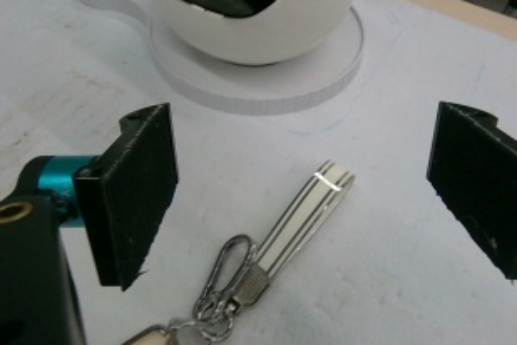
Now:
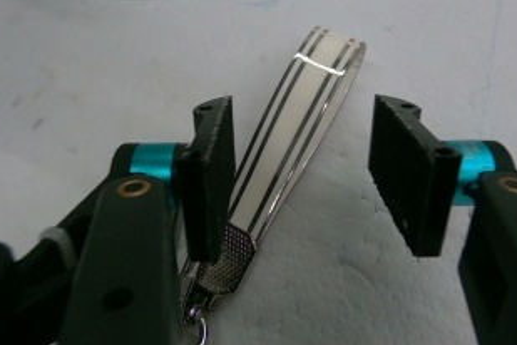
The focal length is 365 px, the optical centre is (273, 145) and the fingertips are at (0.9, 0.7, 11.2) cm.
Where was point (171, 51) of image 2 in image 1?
[237, 151]
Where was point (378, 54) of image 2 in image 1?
[364, 183]
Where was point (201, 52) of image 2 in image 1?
[255, 157]
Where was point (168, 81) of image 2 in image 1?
[232, 170]
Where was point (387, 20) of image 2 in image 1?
[374, 162]
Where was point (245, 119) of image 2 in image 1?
[275, 206]
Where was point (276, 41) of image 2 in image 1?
[303, 160]
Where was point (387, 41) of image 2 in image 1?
[371, 175]
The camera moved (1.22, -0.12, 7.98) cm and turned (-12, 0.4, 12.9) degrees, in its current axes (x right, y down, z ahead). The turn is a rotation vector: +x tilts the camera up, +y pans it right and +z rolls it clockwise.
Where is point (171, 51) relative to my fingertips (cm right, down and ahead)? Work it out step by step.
In image 1: (237, 151)
Lens distortion: small
With the camera's turn undone = (237, 151) rotated by (12, -0.4, -12.9) degrees = (227, 83)
Shift in x = 227 - 171 = 56 px
Pixels from centre = 227 - 273 = -46 px
Depth = (focal length * move right - pixels from centre * move ahead) / shift = (365 * 1.22 - (-46) * 7.98) / 56 = (445.3 - (-367.08)) / 56 = 812.38 / 56 = 14.5 cm
Right of the camera = (x - centre x) * depth / focal length = (171 - 273) * 14.5 / 365 = -4.1 cm
Down from the camera = (y - centre y) * depth / focal length = (51 - 145) * 14.5 / 365 = -3.7 cm
From the fingertips = (right, down, depth) - fingertips = (-4.1, -3.7, 14.5) - (0.9, 0.7, 11.2) = (-5.0, -4.4, 3.3) cm
Between the fingers? no
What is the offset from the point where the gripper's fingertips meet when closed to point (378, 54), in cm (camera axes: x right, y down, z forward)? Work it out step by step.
In image 1: (364, 183)
Lens distortion: small
With the camera's turn undone = (364, 183) rotated by (12, -0.4, -12.9) degrees = (359, 86)
Shift in y = 86 - 54 = 32 px
Pixels from centre = 86 - 145 = -59 px
Depth = (focal length * move down - pixels from centre * move ahead) / shift = (365 * (-0.12) - (-59) * 7.98) / 32 = (-43.8 - (-470.82)) / 32 = 427.02 / 32 = 13.3 cm
Right of the camera = (x - centre x) * depth / focal length = (378 - 273) * 13.3 / 365 = 3.8 cm
Down from the camera = (y - centre y) * depth / focal length = (54 - 145) * 13.3 / 365 = -3.3 cm
From the fingertips = (right, down, depth) - fingertips = (3.8, -3.3, 13.3) - (0.9, 0.7, 11.2) = (2.9, -4.0, 2.1) cm
Between the fingers? no
